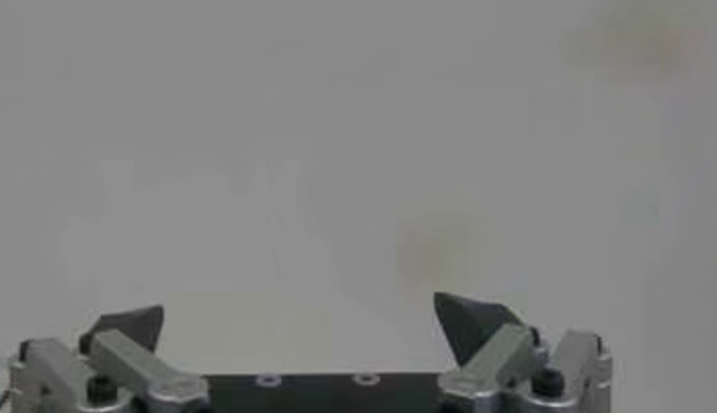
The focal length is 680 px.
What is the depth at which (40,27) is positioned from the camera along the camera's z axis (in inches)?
21.73

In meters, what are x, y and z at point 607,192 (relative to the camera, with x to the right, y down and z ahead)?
(0.186, -0.012, 0.542)

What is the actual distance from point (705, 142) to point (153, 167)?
0.434 metres

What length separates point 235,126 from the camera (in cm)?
55.7

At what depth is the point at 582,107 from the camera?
0.526 meters

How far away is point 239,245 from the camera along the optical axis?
586 mm

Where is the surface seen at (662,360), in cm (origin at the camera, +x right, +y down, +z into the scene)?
(23.6, 11.9, 57.6)

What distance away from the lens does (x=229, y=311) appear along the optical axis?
23.81 inches

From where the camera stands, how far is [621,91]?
1.707 feet

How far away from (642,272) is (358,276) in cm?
21.9

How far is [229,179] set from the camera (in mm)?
571

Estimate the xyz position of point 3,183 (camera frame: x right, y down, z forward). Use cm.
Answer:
(-33.8, -2.1, 60.6)

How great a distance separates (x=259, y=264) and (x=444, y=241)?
0.158 meters

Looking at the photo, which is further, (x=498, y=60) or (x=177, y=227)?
(x=177, y=227)

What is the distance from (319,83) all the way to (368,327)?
212 millimetres

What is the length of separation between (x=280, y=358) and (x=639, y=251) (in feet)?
1.010

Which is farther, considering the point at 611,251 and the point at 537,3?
the point at 611,251

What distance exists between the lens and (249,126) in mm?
556

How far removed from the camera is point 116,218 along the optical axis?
59.3cm

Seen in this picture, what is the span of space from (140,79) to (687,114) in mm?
426
